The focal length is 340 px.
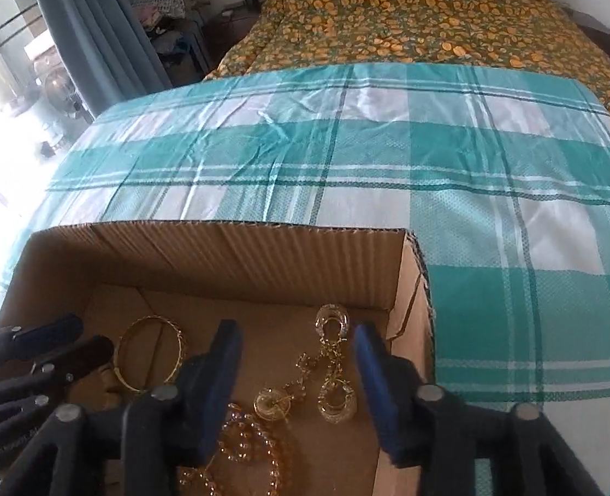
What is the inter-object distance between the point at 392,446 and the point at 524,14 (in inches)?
74.89

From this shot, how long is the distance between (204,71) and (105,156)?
184.8cm

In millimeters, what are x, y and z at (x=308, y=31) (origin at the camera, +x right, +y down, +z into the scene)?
(20, -949, 1259)

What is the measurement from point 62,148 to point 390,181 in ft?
9.215

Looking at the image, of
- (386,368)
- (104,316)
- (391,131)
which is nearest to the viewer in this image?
(386,368)

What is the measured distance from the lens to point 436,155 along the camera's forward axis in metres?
0.295

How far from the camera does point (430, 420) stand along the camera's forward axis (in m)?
0.071

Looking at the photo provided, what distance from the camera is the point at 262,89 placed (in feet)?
1.429

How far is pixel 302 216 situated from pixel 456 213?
0.130m

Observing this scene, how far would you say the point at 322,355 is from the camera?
0.676 feet

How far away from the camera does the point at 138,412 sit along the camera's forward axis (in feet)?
0.220

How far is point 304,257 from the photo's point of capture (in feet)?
0.572

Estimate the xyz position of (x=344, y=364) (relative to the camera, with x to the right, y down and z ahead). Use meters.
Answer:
(0.025, 0.073, 0.201)

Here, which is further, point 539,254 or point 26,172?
point 26,172

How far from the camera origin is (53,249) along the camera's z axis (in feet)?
0.728

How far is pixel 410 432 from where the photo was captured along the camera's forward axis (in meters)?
0.071

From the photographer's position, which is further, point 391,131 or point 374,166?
point 391,131

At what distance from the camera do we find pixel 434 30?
42.69 inches

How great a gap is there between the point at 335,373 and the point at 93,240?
0.185 m

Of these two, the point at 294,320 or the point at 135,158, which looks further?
the point at 135,158

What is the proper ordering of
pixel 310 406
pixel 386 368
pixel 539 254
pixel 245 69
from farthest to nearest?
pixel 245 69 → pixel 539 254 → pixel 310 406 → pixel 386 368

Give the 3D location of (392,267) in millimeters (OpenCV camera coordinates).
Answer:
(45, 10, 169)

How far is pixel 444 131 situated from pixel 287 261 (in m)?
0.240
